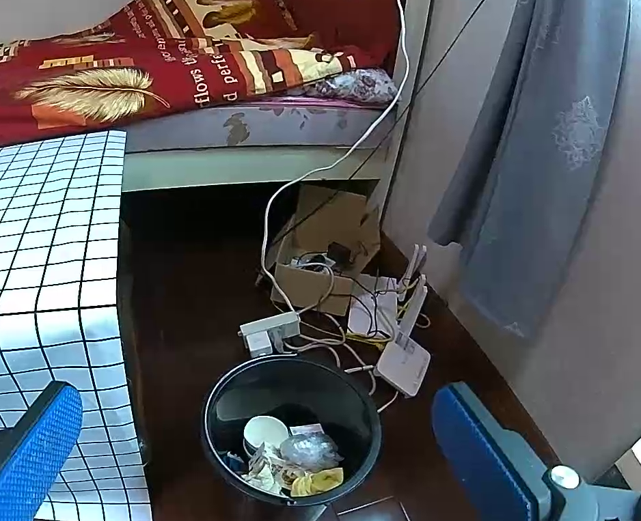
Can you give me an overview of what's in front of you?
I'm looking down at a dark floor in what seems to be a bedroom, with a bed at the back and a white surface with a black grid on the left. On the floor are a black bin with some trash in it, an open cardboard box, and a tangle of cables with white devices. A grey-blue curtain hangs on the right, and my blue gripper fingers show at the lower edges.
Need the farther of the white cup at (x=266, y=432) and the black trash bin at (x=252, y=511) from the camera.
the white cup
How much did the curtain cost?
Can't tell from the photo.
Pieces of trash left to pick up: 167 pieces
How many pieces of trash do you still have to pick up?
I still have 167 pieces of trash to pick up.
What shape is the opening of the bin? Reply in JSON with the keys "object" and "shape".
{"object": "bin opening", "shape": "round"}
